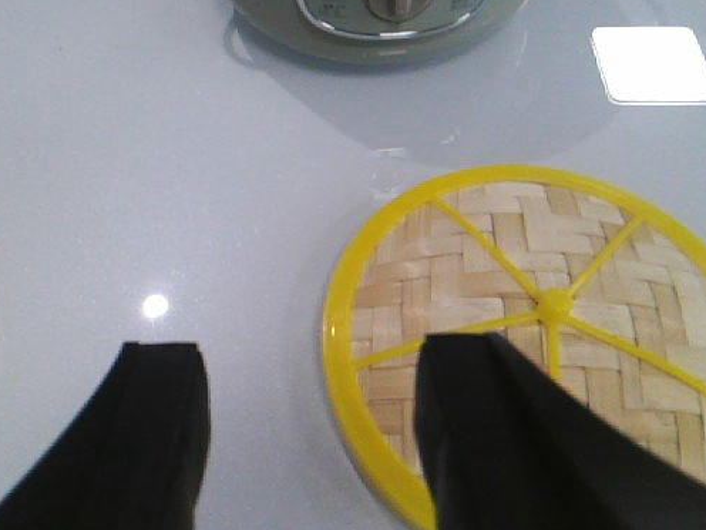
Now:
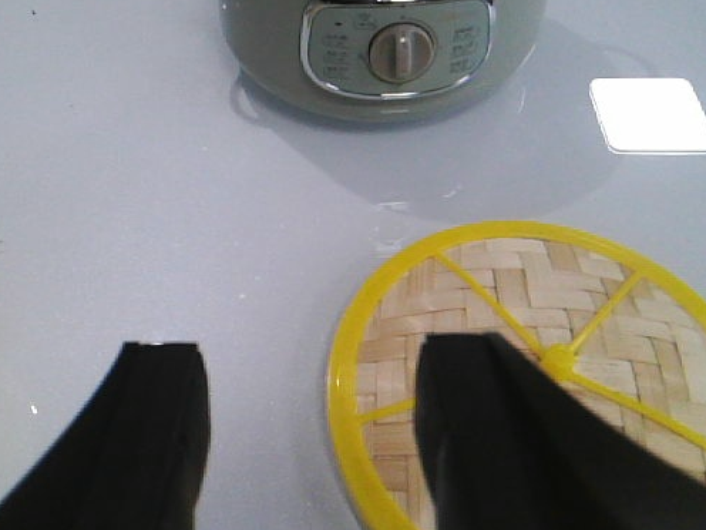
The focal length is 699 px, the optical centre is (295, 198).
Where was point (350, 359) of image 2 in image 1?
[346, 306]
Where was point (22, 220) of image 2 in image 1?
[11, 166]
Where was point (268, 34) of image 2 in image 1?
out of view
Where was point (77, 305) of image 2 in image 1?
[70, 252]
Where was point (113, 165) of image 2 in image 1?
[103, 110]
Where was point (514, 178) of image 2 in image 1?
[515, 122]
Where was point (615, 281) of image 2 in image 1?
[615, 225]
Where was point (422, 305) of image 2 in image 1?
[418, 250]
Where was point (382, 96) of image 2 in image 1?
[380, 35]
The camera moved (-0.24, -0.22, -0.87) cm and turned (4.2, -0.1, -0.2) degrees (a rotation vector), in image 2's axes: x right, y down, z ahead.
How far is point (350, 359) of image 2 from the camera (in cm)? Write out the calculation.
Same point in image 1: (346, 306)
Lens distortion: small
With the camera's turn undone = (346, 306) rotated by (-4.2, 0.1, 0.2) degrees = (347, 359)
Parallax in x = 347 - 350 = -3 px, too small to triangulate
Depth by eye ≈ 37.0 cm
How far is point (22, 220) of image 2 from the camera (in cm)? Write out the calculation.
Same point in image 1: (11, 166)
Lens distortion: small
With the camera's turn undone = (11, 166) rotated by (-4.2, 0.1, 0.2) degrees = (13, 216)
Parallax in x = 13 - 22 = -9 px, too small to triangulate
Depth by eye ≈ 47.2 cm
